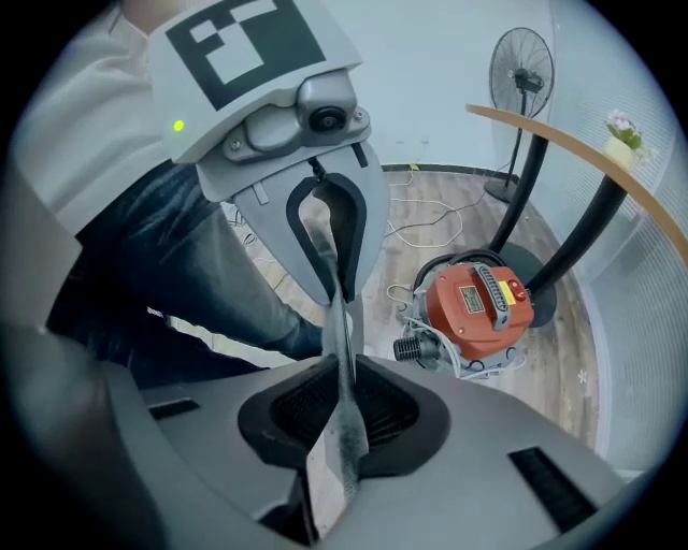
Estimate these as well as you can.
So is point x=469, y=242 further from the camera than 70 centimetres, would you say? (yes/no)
yes
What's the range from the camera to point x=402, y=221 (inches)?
roughly 43.6 inches
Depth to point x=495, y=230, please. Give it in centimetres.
roughly 89.1 centimetres
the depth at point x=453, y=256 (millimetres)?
roughly 808 millimetres
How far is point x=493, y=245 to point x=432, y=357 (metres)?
roughly 0.922 metres
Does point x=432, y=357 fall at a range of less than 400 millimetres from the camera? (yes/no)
yes
